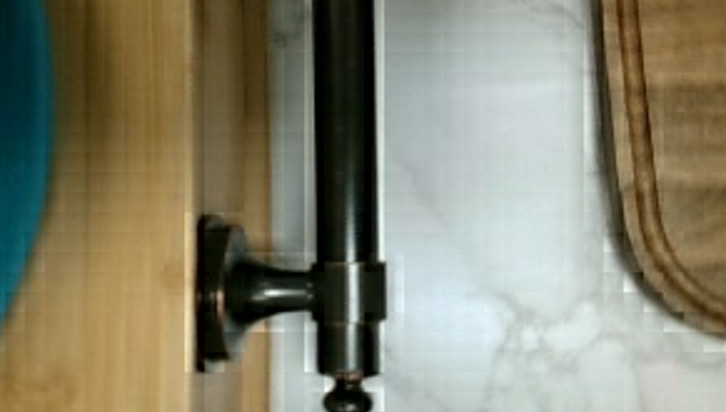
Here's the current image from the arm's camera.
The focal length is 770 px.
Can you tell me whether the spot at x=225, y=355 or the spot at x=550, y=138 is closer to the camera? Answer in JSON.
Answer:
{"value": "spot at x=225, y=355"}
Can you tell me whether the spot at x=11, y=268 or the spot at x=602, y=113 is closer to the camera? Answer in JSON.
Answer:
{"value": "spot at x=11, y=268"}
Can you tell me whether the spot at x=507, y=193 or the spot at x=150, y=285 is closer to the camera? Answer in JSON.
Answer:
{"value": "spot at x=150, y=285"}
